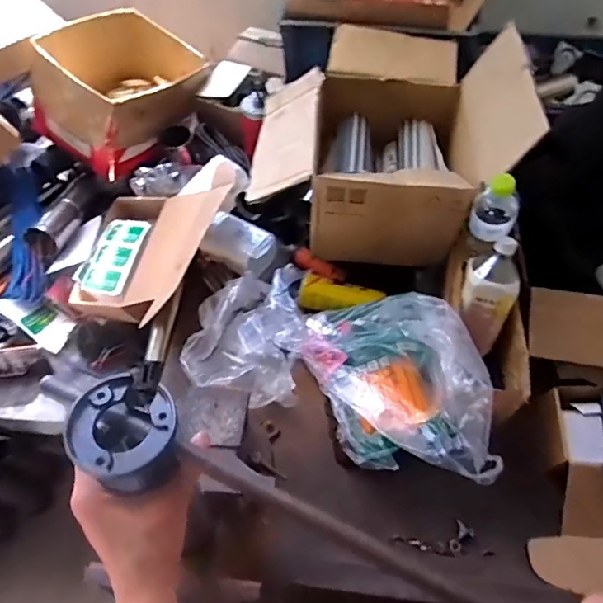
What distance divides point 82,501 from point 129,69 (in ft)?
4.070

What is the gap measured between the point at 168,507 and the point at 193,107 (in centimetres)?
110.1

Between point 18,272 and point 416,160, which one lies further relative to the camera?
point 18,272

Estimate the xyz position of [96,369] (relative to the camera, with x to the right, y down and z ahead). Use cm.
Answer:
(-41.0, 13.6, 99.6)

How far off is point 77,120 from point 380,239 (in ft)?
2.232

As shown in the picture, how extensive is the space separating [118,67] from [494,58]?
948mm

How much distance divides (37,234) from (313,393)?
674mm

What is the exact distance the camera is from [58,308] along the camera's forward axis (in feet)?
3.538

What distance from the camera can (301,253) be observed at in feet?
3.271

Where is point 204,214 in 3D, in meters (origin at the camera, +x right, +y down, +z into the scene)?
(-0.178, -0.158, 0.915)

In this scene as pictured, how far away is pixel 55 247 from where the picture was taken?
1061 mm

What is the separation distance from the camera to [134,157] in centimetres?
110.6

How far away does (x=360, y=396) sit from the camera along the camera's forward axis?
31.94 inches

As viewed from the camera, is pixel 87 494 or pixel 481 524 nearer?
pixel 87 494

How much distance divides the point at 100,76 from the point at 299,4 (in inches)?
23.14

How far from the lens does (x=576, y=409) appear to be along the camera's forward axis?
2.626ft

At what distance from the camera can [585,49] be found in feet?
4.077

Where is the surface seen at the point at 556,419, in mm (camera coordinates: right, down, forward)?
(403, 187, 775)

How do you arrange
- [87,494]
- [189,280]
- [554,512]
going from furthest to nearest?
[189,280], [554,512], [87,494]

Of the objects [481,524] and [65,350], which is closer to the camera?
[481,524]

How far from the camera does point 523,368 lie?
74.7 cm

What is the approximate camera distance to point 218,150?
1.184 m

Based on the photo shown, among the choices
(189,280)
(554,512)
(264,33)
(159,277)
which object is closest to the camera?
(554,512)
